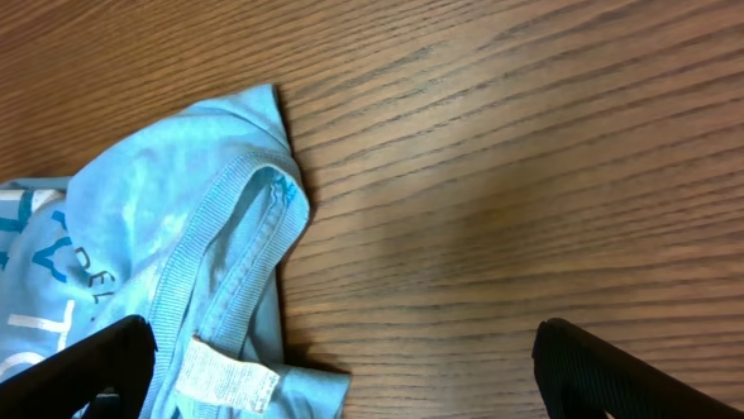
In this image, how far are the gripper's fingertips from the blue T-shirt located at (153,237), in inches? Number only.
6.3
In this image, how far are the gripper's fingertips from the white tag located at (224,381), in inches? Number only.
5.4
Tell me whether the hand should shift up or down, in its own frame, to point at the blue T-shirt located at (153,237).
down
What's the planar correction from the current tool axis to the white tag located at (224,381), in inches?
left: 2.3, down: 4.0
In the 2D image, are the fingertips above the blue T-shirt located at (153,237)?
no
